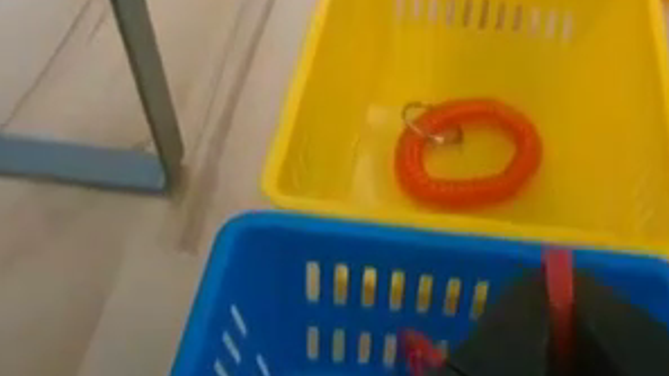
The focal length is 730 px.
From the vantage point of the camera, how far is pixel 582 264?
17.0cm

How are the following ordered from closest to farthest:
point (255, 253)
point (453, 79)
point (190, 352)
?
point (190, 352) < point (255, 253) < point (453, 79)

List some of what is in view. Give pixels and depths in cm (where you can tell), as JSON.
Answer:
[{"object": "orange coil", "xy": [469, 154], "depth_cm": 26.5}, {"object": "thin red band", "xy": [555, 280]}]

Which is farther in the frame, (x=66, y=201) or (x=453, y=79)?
(x=453, y=79)

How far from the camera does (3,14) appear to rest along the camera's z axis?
316 mm

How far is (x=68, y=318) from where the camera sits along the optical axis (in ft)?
0.758

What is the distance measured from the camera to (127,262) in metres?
0.242

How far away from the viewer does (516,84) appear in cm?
29.0

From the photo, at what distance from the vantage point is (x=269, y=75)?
0.295m

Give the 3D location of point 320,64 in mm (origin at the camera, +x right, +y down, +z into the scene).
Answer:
(-3, -38, 226)

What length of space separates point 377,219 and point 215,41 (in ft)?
0.509

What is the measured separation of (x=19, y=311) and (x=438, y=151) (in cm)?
13.9

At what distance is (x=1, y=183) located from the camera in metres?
0.263

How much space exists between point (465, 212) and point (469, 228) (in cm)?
7.1

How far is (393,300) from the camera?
191 mm

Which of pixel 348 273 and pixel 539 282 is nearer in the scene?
pixel 539 282

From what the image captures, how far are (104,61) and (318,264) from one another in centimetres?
15.5

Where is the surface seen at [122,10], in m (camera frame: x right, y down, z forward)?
(-0.052, -0.046, 0.201)
